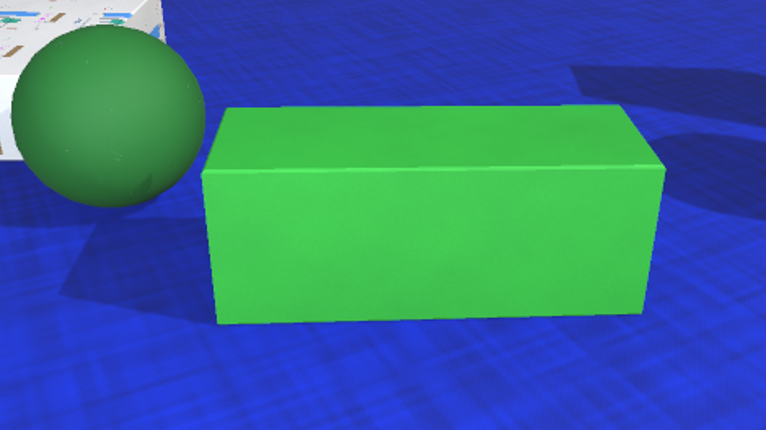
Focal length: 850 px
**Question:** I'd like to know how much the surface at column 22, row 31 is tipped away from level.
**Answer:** approx. 0°

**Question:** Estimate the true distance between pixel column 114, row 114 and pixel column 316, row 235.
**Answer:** approx. 8.9 centimetres

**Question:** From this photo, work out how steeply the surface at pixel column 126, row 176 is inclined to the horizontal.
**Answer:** approx. 73°

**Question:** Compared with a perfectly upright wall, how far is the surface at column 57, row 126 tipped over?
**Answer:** approx. 15°

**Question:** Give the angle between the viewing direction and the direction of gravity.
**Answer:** approx. 61°

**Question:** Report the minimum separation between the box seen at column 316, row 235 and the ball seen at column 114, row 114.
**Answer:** approx. 2.7 centimetres

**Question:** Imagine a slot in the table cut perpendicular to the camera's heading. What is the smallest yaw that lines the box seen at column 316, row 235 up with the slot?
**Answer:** approx. 1°

